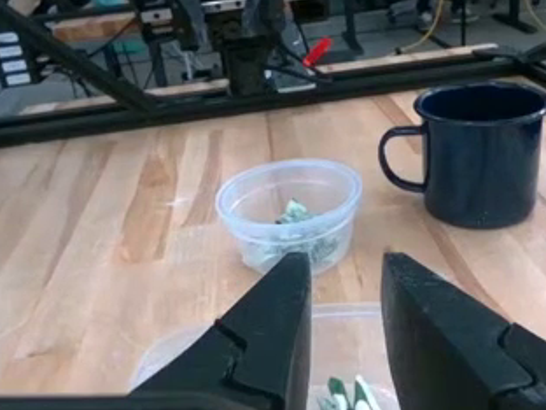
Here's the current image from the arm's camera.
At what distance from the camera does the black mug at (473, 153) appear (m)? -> 0.401 meters
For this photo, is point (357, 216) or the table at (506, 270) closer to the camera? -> the table at (506, 270)
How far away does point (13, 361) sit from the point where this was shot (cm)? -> 37.1 centimeters
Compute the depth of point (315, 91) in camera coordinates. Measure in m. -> 0.760 meters
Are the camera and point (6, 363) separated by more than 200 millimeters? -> yes
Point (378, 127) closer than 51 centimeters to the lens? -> no
